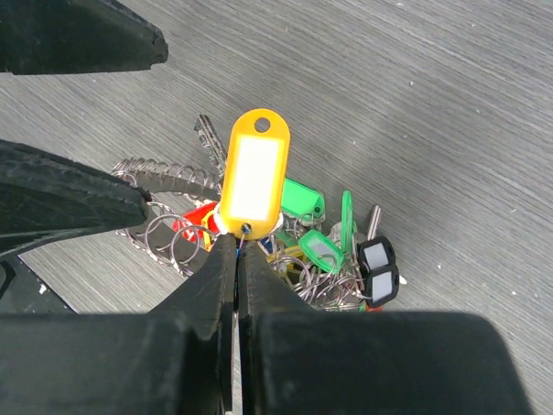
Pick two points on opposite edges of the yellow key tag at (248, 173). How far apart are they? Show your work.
True span ≈ 2.1 cm
Edges: (227, 170), (284, 178)
Span in the image = √((284 − 227)² + (178 − 170)²) = 58 px
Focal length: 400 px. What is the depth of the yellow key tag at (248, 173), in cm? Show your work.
Distance = focal length × true span / span in the image = 400 × 2.1 / 58 = 14.5 cm
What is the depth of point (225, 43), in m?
0.301
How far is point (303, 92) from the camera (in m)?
0.283
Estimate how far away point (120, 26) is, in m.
0.129
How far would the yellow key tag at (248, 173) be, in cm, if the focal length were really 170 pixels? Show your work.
Distance = focal length × true span / span in the image = 170 × 2.1 / 58 = 6.2 cm
